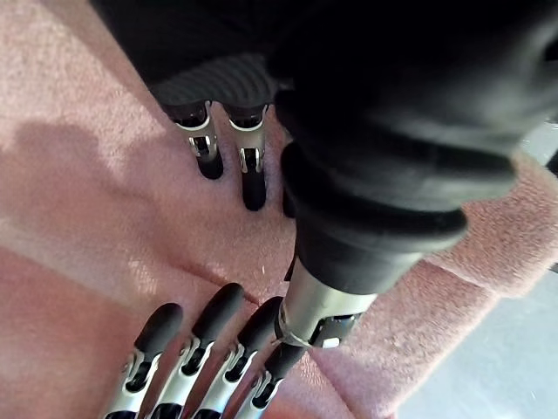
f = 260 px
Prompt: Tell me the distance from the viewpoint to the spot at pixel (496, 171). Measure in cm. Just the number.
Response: 5.2

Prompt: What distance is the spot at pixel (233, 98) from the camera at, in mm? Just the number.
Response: 78

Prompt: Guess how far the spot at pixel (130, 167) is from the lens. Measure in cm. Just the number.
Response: 15.2

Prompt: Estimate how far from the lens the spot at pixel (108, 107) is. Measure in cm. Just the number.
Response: 14.3

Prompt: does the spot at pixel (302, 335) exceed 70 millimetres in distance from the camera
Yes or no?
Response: yes

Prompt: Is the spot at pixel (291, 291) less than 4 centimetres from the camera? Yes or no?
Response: no

